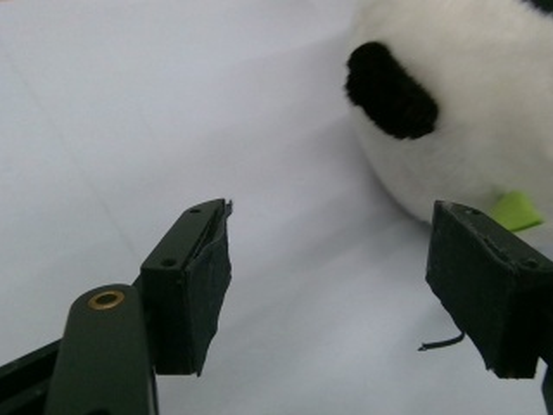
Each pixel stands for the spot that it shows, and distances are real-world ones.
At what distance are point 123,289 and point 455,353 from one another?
0.14m

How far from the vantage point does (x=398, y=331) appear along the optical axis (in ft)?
0.51

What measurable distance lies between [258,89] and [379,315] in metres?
0.14

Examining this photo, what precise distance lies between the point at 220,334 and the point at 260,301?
0.02m

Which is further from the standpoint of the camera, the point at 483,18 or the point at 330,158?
the point at 330,158

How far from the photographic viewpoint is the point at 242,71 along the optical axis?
8.95 inches

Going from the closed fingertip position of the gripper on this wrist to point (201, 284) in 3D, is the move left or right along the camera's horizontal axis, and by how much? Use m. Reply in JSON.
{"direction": "left", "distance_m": 0.031}

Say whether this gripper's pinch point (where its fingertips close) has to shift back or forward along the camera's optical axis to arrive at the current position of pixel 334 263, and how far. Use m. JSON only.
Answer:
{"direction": "forward", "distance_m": 0.054}

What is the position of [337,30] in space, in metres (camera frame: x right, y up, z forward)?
(0.044, 0.125, 0.263)

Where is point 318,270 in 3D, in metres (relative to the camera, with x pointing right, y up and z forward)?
(0.019, -0.028, 0.165)

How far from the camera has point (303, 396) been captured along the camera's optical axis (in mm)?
137

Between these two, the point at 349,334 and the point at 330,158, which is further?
the point at 330,158

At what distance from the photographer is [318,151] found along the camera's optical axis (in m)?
0.20

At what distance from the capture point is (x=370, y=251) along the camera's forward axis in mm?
173

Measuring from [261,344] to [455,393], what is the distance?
0.258 ft

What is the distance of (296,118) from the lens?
0.695 ft

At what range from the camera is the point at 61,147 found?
183mm

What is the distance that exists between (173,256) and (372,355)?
0.11m

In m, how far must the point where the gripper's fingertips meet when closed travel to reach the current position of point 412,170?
0.05

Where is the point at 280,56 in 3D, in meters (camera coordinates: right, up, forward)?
(0.003, 0.097, 0.240)

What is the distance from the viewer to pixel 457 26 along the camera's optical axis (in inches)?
4.53

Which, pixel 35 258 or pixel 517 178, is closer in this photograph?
pixel 517 178

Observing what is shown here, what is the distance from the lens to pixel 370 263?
0.17 m

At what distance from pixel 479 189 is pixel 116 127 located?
0.17m

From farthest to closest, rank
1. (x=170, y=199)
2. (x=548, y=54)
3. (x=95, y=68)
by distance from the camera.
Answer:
(x=95, y=68), (x=170, y=199), (x=548, y=54)

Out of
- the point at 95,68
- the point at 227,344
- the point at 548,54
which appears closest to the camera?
the point at 548,54

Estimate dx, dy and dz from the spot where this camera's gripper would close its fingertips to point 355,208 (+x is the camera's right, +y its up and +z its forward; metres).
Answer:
(0.023, 0.007, 0.072)
